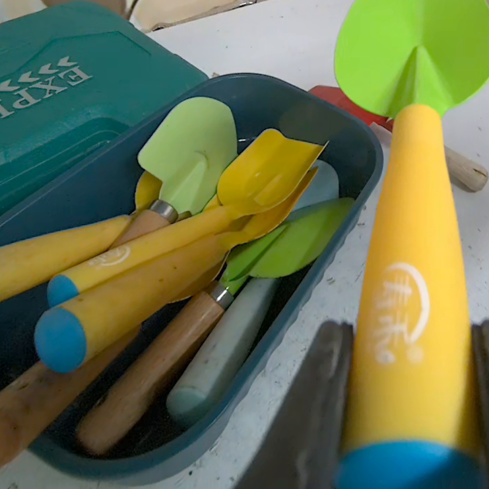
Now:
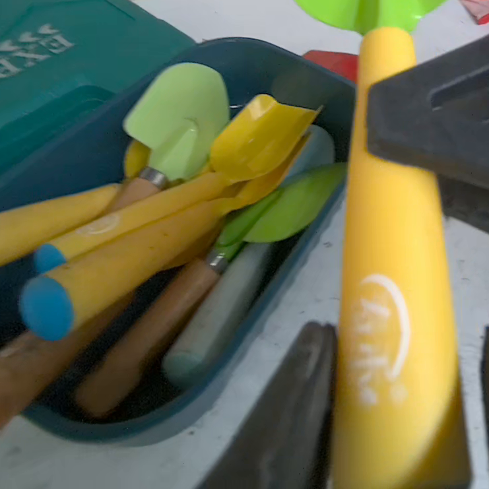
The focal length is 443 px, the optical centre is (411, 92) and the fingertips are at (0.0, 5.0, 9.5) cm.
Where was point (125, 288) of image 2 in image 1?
[134, 321]
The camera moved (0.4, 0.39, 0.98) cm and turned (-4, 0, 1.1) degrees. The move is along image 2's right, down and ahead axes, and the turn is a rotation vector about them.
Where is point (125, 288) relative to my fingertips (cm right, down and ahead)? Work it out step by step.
Match in image 1: (134, 321)
Lens distortion: small
Corrected for the turn = (134, 321) rotated by (4, 0, -1.1) degrees = (147, 288)
Shift in x = 147 − 125 = 22 px
Pixels from centre = 147 − 411 = -264 px
Depth = (focal length × move right − pixels from centre × move ahead) / shift = (443 × 0.4 − (-264) × 0.98) / 22 = (177.2 − (-258.72)) / 22 = 435.92 / 22 = 19.8 cm
Right of the camera ≈ -12.9 cm
Down from the camera ≈ 8.2 cm
Offset = (right, down, depth) − fingertips = (-12.9, 8.2, 19.8) − (0.0, 5.0, 9.5) = (-12.9, 3.2, 10.3) cm
Between the fingers? no
